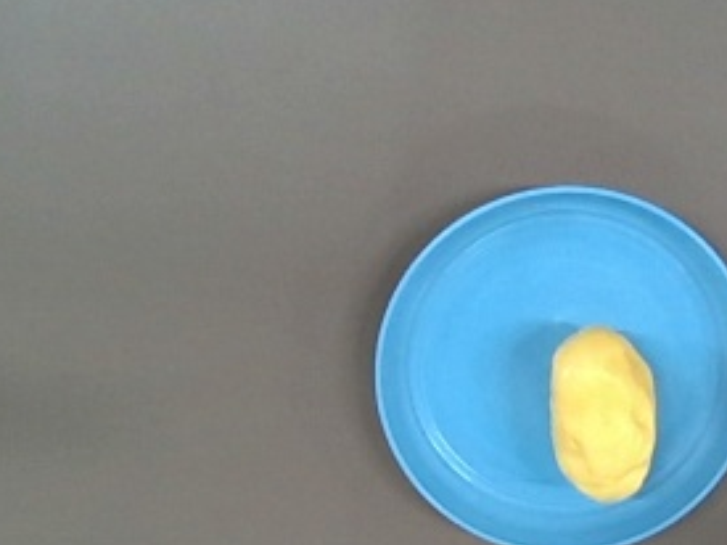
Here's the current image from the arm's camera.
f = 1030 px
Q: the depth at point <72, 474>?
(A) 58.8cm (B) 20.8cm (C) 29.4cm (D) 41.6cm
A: A
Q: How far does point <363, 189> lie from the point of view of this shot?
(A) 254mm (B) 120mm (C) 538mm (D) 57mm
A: C
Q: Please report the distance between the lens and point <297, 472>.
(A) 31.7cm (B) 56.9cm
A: B
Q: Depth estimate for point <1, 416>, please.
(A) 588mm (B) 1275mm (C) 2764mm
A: A
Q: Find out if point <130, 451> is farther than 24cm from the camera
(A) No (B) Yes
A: B
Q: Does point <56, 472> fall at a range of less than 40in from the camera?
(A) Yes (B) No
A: A
